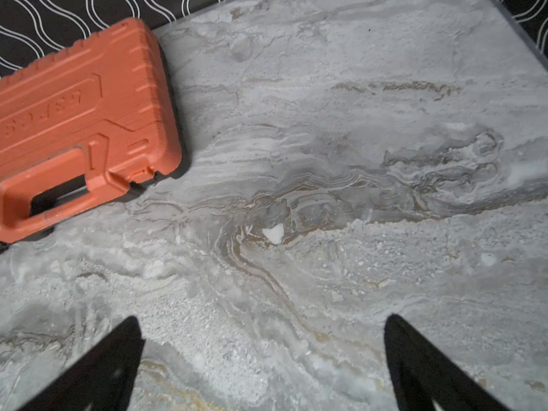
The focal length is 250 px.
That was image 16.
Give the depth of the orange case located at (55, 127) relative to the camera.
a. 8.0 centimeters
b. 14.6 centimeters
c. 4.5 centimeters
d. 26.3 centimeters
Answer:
d
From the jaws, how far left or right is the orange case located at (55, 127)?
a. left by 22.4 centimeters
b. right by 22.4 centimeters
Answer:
a
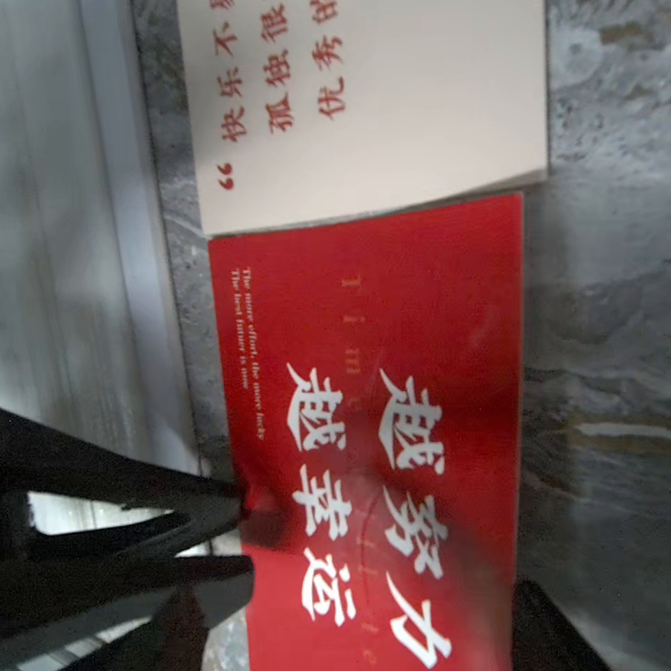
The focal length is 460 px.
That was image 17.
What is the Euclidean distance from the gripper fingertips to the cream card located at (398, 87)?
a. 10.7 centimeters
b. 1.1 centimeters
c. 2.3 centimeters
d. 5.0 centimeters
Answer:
a
